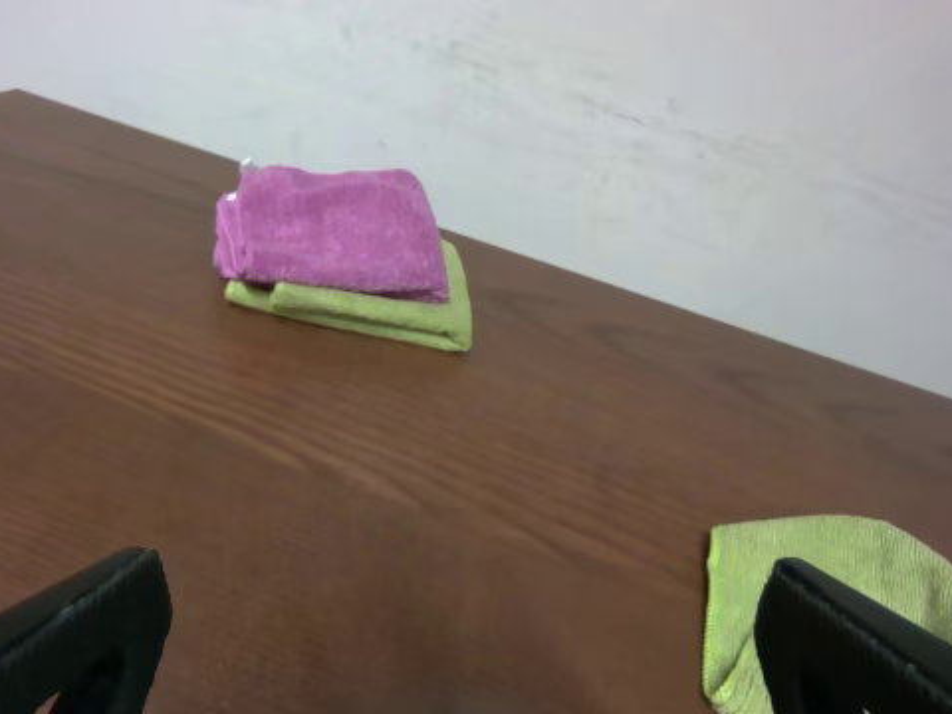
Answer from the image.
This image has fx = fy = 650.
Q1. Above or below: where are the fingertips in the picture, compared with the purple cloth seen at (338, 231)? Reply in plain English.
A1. In the picture, the fingertips are below the purple cloth seen at (338, 231).

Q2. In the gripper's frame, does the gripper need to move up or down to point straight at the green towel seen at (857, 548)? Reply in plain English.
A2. To aim directly at the green towel seen at (857, 548), the end effector must shift, in its own frame, down.

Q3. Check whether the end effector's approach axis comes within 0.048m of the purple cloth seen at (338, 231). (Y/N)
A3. N

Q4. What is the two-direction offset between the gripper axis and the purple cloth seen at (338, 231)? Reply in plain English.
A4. To center the purple cloth seen at (338, 231) on the tool axis, the gripper moves 0.08m left and 0.04m down.

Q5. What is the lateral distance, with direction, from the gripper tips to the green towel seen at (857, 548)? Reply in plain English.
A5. In the left-right direction, the green towel seen at (857, 548) is displaced from the claw by 0.23m right.

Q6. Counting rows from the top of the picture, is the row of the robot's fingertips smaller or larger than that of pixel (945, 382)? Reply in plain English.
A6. The row number is larger for the robot's fingertips.

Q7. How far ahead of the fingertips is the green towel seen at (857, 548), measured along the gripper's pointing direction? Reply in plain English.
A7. Along the gripper's pointing direction, the green towel seen at (857, 548) lies ahead of the fingertips by 0.21m.

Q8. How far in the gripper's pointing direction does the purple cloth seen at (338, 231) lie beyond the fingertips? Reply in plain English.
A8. The axial distance from the jaws to the purple cloth seen at (338, 231) is 0.37m.

